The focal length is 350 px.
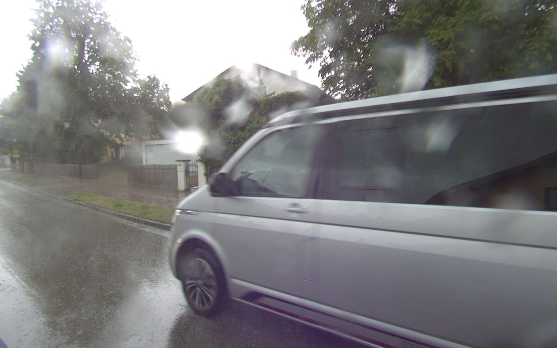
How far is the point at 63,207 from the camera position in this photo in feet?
38.9

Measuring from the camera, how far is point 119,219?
32.0ft

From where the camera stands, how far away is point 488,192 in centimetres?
194

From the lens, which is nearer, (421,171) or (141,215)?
(421,171)

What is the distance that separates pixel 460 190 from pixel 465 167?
0.44ft

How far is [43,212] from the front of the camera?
1055 cm

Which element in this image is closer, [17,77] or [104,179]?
[104,179]

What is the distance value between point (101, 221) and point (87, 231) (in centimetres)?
2256

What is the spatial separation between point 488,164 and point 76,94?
35389 millimetres

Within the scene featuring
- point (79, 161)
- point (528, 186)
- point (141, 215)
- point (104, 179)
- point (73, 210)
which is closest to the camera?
point (528, 186)

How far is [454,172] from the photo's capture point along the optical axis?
2107 millimetres

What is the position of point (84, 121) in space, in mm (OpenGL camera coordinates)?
(-16602, 4304, -28542)

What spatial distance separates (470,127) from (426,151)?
0.27m

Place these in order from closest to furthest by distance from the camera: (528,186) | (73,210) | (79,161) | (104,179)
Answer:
(528,186) → (73,210) → (104,179) → (79,161)

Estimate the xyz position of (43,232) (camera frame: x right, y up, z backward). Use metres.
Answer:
(-5.36, -1.29, -7.64)

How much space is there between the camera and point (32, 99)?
1256 inches

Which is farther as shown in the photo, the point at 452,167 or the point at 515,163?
the point at 452,167

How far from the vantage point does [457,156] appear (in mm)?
2108

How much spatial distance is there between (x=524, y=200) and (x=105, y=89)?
35.4m

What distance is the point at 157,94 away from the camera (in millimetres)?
31392

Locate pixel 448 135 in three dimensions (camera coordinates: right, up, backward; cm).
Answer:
(99, 22, -208)

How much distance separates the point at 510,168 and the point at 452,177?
0.28m

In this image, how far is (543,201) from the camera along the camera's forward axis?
1811 mm
